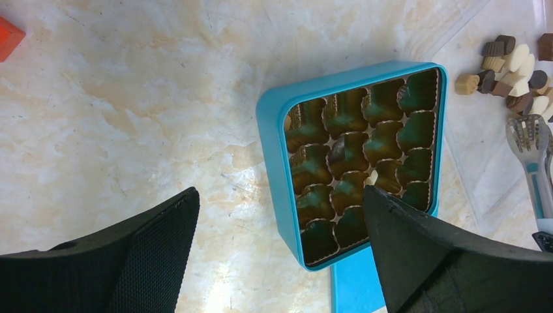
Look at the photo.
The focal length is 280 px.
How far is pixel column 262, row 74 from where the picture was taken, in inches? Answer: 10.3
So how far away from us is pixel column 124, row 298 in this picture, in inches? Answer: 3.1
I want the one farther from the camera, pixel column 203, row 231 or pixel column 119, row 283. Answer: pixel column 203, row 231
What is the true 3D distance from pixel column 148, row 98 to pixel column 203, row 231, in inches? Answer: 5.6
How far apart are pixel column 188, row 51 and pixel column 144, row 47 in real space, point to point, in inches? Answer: 1.3
